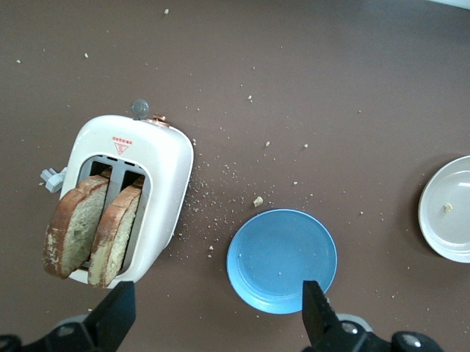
Prompt: Is the tool center point of the end effector to the right of the bread slice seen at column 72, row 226?
[a] No
[b] Yes
Response: b

Prompt: in terms of distance from the camera, is the white toaster farther or closer than the blue plate seen at column 283, row 248?
[a] farther
[b] closer
Response: b

Prompt: Which way across the photo must the blue plate seen at column 283, row 248 be dragged so that it reaches the white toaster? Choose right or left.
[a] left
[b] right
Response: a

Prompt: Okay, so there's the bread slice. Is the blue plate seen at column 283, row 248 farther from the camera than that, or closer?
[a] farther
[b] closer
Response: a

Prompt: In the image, to move the blue plate seen at column 283, row 248 to the white toaster, is the direction down or up?
[a] up
[b] down
Response: a

